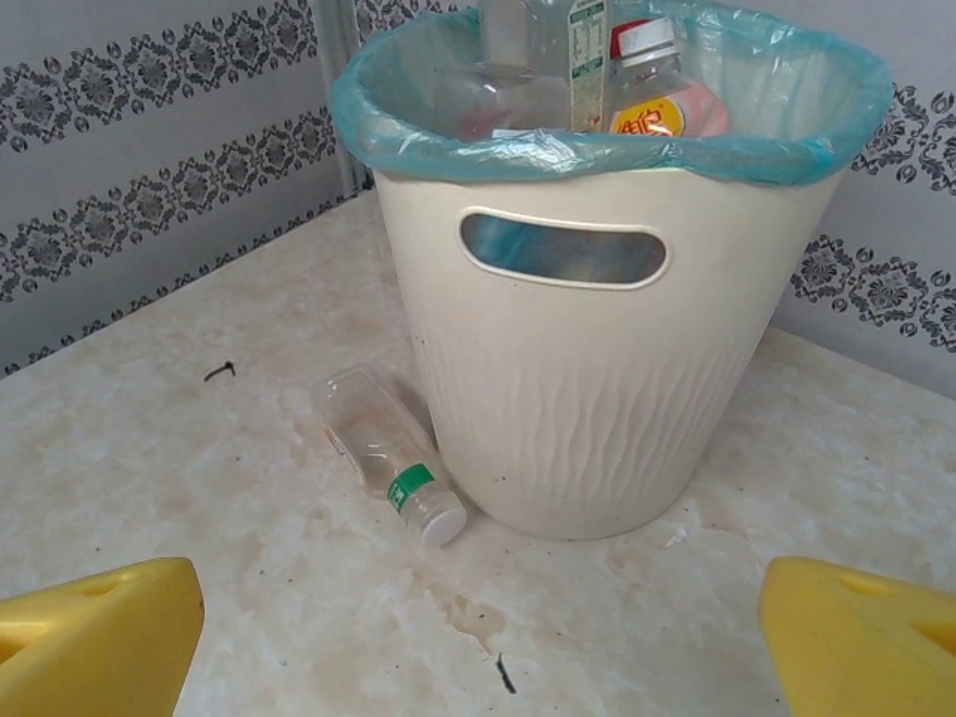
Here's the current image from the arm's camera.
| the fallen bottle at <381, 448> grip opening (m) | 0.059 |
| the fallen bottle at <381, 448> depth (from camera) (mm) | 437 |
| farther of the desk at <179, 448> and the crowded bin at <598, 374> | desk |
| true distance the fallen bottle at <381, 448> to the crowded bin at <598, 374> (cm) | 20.1 |
